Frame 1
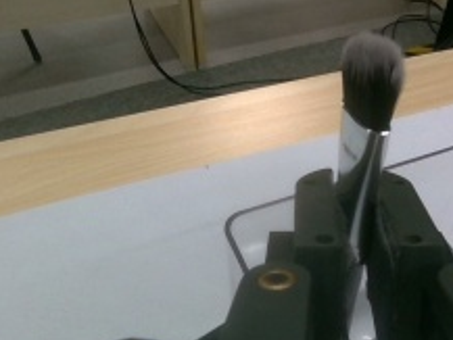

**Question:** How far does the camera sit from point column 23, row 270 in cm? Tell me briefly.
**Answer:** About 27.0 centimeters from the camera.

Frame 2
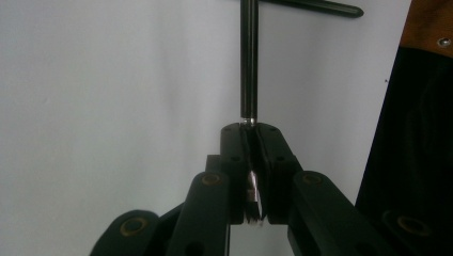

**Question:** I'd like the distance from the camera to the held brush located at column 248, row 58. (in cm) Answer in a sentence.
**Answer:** That's 11.3 centimeters.

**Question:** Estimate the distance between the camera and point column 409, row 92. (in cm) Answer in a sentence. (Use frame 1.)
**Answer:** I'd say 41.2 centimeters.

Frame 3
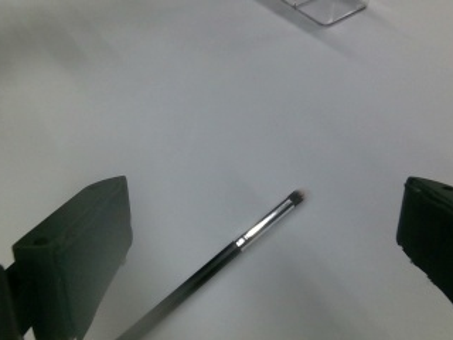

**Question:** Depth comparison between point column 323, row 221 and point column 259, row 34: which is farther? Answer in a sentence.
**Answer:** Point column 259, row 34 is further away.

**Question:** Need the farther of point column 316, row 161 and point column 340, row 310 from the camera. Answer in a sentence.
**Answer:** Point column 316, row 161 is the farther one.

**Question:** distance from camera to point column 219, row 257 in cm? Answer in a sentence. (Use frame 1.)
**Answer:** I'd say 26.7 centimeters.

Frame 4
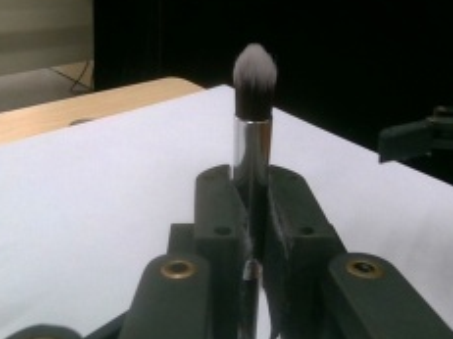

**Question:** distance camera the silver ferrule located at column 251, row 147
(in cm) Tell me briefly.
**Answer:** Somewhere near 8.9 centimeters.

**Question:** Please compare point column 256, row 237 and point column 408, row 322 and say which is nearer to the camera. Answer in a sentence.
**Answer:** Point column 408, row 322 is nearer the lens.

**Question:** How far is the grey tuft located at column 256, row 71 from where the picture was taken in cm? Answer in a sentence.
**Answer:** It's about 8.4 centimeters away.

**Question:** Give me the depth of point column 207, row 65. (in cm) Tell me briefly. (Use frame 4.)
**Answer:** Roughly 141.5 centimeters from the viewpoint.

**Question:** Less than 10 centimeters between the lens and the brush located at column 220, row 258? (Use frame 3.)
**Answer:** No.

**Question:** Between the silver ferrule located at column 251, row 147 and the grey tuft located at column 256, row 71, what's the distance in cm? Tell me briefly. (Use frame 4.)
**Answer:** 1.5 centimeters or so.

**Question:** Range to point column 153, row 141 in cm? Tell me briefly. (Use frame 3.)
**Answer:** Roughly 22.1 centimeters from the viewpoint.

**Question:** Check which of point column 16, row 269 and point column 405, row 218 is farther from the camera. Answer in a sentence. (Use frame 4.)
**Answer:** Point column 405, row 218 is further away.

